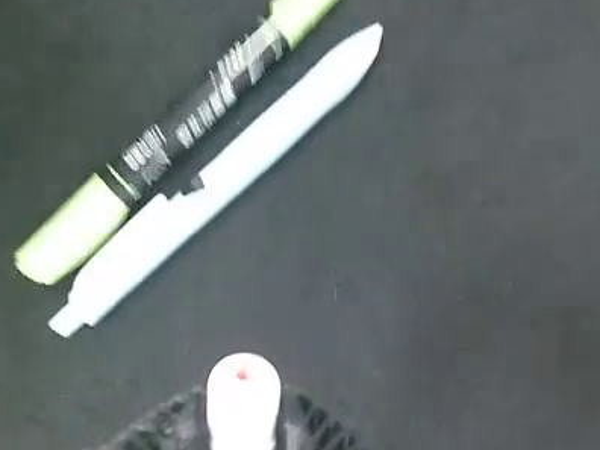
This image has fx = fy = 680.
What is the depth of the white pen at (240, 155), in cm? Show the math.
Physical size ≈ 15.1 cm
Opposite edges: (51, 327), (380, 29)
Apparent size = √((380 − 51)² + (327 − 29)²) = 444 px
Distance = focal length × physical size / apparent size = 680 × 15.1 / 444 = 23.1 cm
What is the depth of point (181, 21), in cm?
22.2
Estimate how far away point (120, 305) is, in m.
0.241
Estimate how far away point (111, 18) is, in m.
0.220
